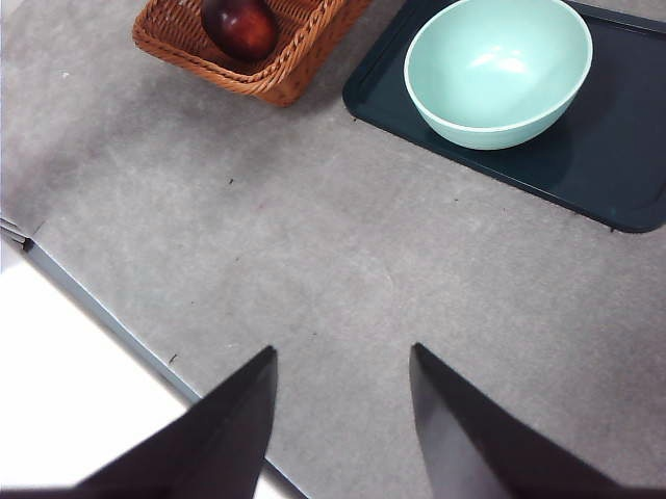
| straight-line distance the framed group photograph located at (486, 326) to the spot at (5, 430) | No framed group photograph in view. |
